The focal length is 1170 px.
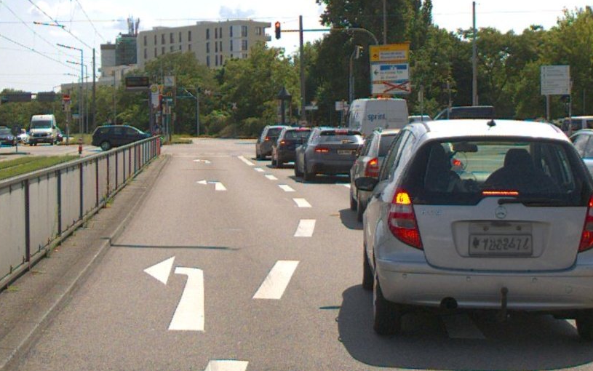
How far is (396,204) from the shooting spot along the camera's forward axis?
848cm

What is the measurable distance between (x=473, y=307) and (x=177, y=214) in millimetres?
12491

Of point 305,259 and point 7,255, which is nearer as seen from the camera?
point 7,255

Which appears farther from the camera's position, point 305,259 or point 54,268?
point 305,259

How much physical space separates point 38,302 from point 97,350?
1.74 metres

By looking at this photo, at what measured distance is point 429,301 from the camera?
8368mm

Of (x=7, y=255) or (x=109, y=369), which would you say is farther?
(x=7, y=255)

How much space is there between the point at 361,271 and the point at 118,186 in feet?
40.3

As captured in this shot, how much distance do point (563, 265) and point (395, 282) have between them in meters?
1.15

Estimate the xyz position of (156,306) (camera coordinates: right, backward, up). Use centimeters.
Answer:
(-120, -1008, -99)

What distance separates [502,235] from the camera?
8.26 meters

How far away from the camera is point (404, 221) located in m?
8.27

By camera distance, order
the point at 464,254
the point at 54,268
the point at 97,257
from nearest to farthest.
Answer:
the point at 464,254 < the point at 54,268 < the point at 97,257

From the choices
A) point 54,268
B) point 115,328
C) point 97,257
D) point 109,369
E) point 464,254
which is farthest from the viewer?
point 97,257

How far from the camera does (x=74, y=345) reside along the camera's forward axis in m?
8.15

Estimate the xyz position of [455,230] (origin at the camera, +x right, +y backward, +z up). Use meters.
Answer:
(1.12, -8.37, -0.30)

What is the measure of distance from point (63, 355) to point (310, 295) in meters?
3.39

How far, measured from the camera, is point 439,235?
27.2 ft

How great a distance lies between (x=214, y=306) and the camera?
33.6 feet

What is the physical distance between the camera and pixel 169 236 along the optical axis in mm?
16444

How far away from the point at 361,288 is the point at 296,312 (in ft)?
5.86

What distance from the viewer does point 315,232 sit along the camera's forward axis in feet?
56.4

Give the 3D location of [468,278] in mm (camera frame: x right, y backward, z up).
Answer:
(1179, -8223, -608)
